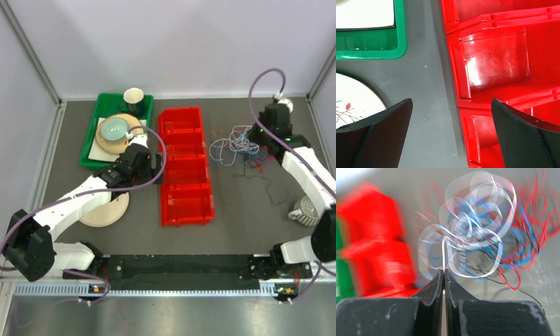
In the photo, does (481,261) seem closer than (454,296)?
No

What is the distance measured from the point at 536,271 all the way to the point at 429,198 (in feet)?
0.957

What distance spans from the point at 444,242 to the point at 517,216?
165mm

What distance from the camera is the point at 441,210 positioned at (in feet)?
1.096

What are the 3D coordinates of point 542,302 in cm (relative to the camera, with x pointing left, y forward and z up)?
(-18.1, 25.8, -9.4)

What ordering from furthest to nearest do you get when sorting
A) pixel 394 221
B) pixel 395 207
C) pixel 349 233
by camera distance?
pixel 349 233 → pixel 395 207 → pixel 394 221

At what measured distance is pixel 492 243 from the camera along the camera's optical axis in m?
0.291

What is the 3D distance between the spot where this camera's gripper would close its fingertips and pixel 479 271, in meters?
0.170

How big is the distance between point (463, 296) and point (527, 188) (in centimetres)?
28.5

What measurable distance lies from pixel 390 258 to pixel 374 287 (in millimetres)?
159

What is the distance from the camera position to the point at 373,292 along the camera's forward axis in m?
0.382

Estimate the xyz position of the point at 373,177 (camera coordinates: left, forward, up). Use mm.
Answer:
(230, 417, 234)

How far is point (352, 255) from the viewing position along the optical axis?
34.4 centimetres

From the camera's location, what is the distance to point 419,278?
1.171 ft

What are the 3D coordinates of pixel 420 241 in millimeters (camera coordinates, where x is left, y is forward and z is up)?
(71, 356, 30)

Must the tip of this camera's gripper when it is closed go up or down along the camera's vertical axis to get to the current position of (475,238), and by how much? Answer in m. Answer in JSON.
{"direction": "up", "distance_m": 0.053}

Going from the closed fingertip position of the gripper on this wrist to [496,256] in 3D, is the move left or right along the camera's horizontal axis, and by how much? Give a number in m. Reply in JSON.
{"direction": "right", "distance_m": 0.105}

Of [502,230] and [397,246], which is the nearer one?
[502,230]

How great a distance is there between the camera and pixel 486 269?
29.6cm

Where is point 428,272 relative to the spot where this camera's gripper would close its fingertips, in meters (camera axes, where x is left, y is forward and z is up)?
(0.046, 0.199, -0.028)

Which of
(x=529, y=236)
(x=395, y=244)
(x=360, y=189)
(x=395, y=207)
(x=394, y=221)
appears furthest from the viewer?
(x=360, y=189)

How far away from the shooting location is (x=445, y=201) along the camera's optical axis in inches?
12.99

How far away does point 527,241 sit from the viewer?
26.7 cm

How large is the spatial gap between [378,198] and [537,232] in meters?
0.341

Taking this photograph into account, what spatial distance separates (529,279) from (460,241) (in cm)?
16.1

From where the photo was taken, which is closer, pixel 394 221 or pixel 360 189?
pixel 394 221

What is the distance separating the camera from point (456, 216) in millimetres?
320
